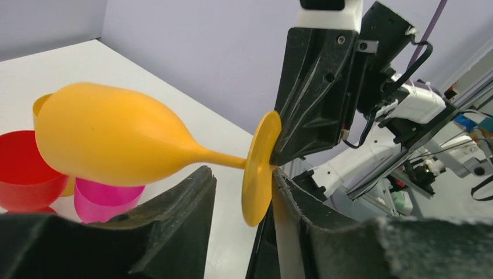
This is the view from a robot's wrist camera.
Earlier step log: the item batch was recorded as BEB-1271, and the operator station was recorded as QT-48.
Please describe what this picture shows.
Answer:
The picture shows a yellow-orange, goblet-shaped object on its side between dark gripper fingers, with red and pink cup-like objects on the left and a black and white robotic arm on the right.
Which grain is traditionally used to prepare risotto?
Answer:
Short-grain rice, such as Arborio.
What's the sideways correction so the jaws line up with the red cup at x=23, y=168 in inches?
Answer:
Left: 11.5 in.
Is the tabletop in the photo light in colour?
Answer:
Yes, the tabletop is light in colour.
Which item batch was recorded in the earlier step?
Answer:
The recorded item batch was BEB-1271.
